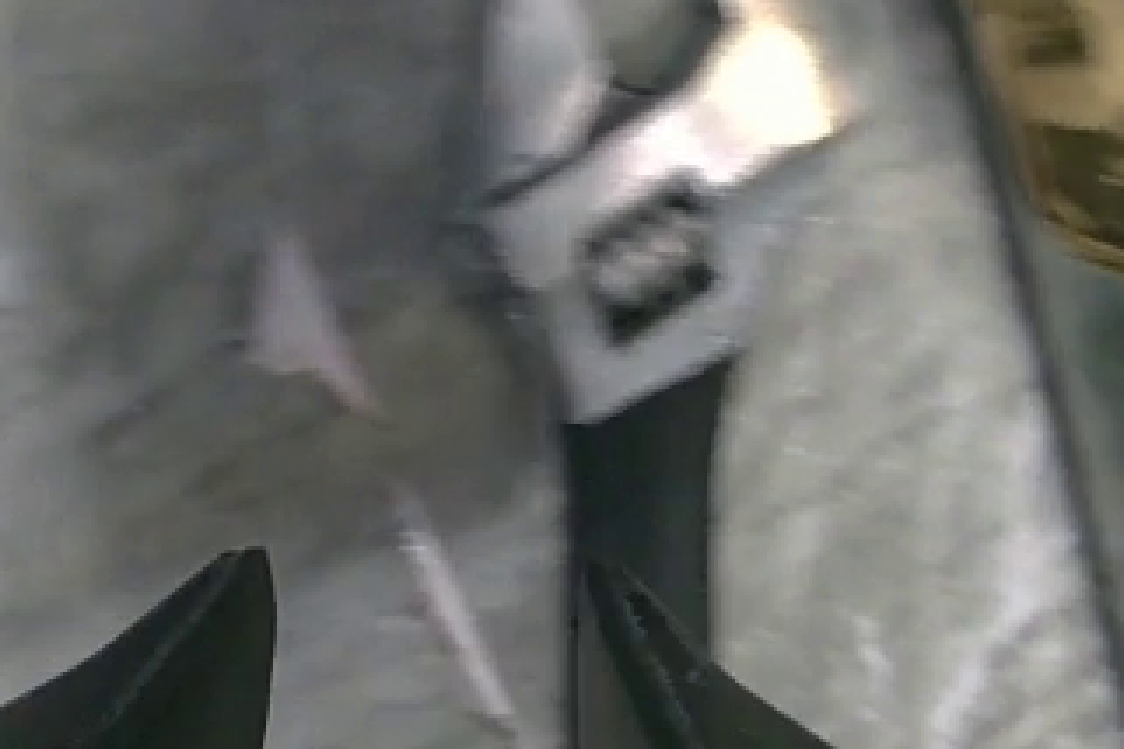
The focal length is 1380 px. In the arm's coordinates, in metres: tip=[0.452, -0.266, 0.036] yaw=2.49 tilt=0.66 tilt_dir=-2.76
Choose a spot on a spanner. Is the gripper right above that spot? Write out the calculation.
Spanner: pixel (628, 211)
Going straight down, the gripper lands at: (372, 527)
Error right in the picture ≈ 0.032 m
Error up in the picture ≈ 0.037 m
Picture right, in the arm's axes = (cos(yaw), sin(yaw)) = (cos(2.49), sin(2.49)) = (-0.795, 0.606)
Picture up, in the arm's axes = (-sin(yaw), cos(yaw)) = (-0.606, -0.795)
Move = error right × picture right + error up × picture up = 0.032 × (-0.795, 0.606) + 0.037 × (-0.606, -0.795) = (-0.048, -0.010) m
New position = tip + move = (0.452, -0.266) + (-0.048, -0.010) = (0.404, -0.276) m
Length of the move = √((-0.048)² + (-0.010)²) = 0.049 m
Lined up (within 0.02 m)? 0.049 ≥ 0.02, so no
